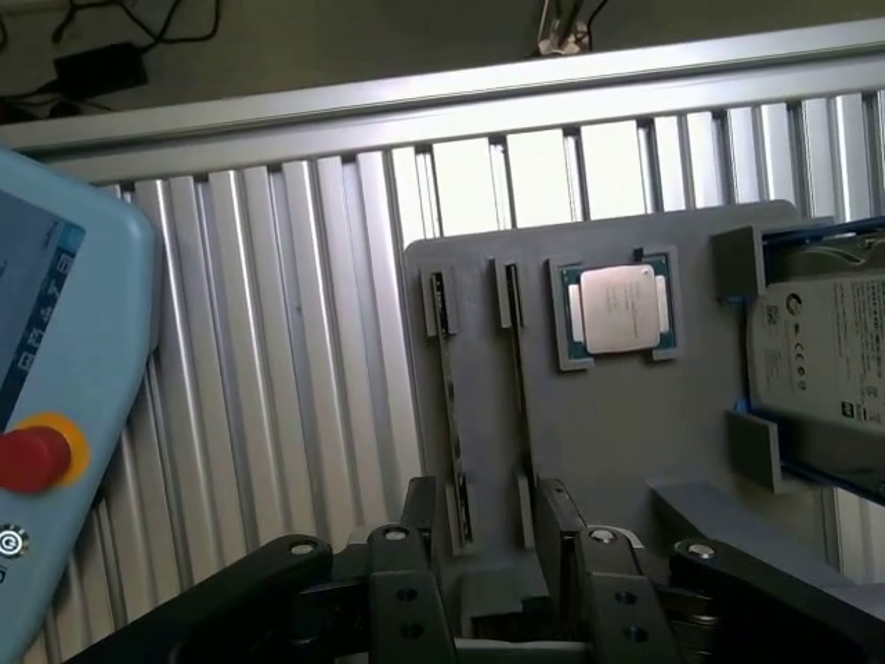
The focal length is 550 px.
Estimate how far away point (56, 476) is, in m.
0.251
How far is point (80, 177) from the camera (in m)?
0.292
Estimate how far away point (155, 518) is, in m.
0.299
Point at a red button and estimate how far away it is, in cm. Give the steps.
Location: (35, 453)
Opposite edges: (35, 428), (35, 491)
Size in pixels = 491 − 428 = 63 px
Physical size ≈ 2.9 cm
Depth = focal length × physical size / size in pixels = 550 × 2.9 / 63 = 25.3 cm
